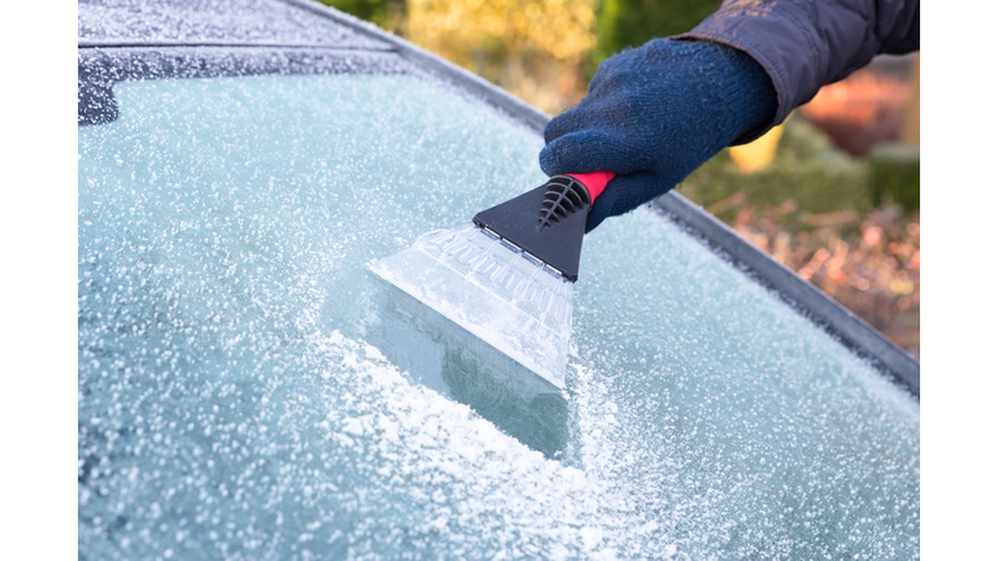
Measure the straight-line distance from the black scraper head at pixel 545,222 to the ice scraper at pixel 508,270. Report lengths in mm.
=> Close to 29 mm.
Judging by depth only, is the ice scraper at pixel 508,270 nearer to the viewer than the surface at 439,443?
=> No
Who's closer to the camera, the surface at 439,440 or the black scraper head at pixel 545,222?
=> The surface at 439,440 is closer to the camera.
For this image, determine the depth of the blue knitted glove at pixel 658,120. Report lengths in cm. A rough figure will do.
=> Somewhere near 50 cm.
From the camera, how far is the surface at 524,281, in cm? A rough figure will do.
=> Looks like 45 cm.
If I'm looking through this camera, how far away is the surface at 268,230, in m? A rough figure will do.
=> Somewhere near 0.42 m.
